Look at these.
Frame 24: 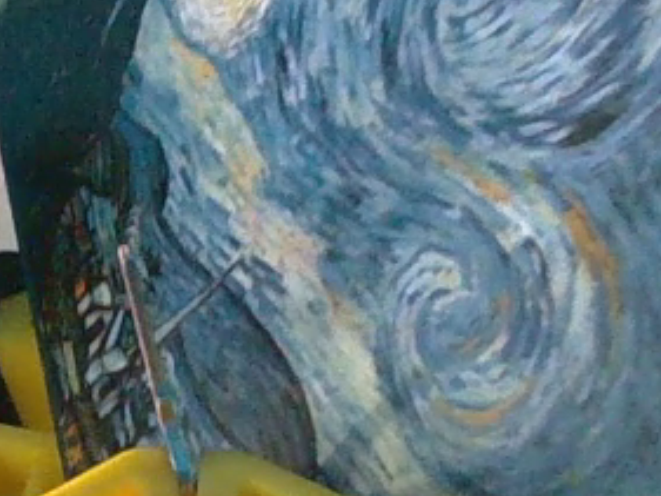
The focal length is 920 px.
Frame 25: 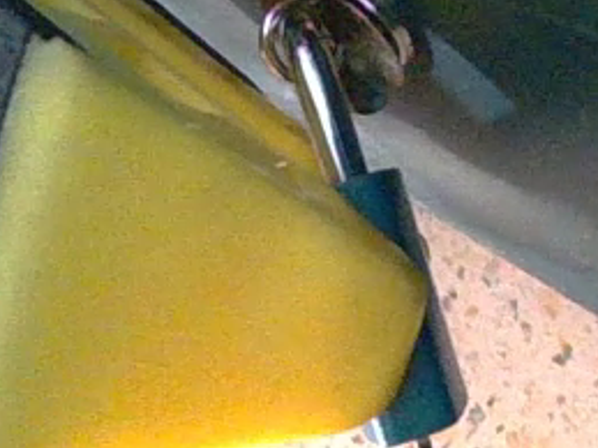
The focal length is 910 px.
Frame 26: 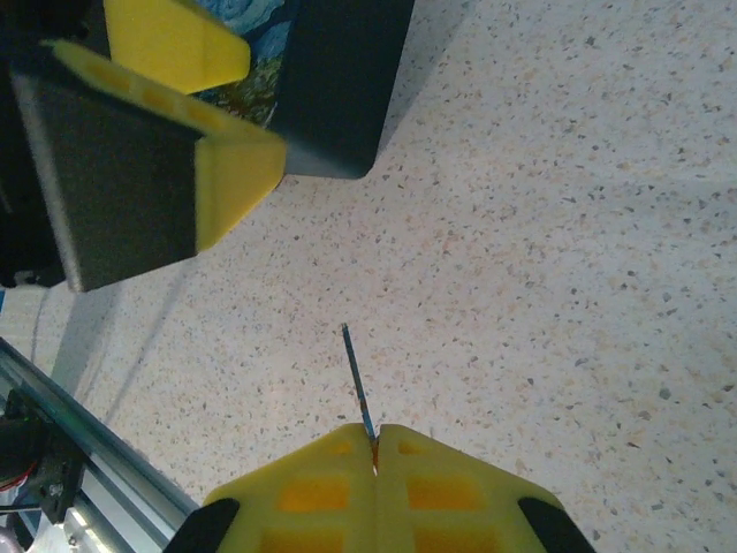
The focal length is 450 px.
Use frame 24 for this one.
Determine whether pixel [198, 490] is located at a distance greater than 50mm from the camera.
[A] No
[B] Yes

B

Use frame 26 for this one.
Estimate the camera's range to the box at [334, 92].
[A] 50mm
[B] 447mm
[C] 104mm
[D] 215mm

D

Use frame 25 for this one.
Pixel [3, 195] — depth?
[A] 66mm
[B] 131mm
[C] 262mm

A

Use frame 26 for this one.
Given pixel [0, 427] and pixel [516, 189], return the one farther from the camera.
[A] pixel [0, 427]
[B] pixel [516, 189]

A

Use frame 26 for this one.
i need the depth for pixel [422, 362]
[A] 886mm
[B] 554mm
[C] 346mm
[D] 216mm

D

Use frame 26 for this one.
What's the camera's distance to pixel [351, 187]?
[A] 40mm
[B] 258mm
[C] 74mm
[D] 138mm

B

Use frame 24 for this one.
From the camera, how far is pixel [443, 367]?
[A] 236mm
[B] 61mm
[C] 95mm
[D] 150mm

C

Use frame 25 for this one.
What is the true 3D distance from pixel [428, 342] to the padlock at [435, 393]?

5mm.

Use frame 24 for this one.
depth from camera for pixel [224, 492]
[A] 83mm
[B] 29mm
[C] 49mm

A

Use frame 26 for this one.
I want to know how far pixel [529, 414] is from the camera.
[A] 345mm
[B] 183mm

B

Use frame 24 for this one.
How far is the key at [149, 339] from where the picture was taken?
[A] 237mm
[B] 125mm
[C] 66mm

B

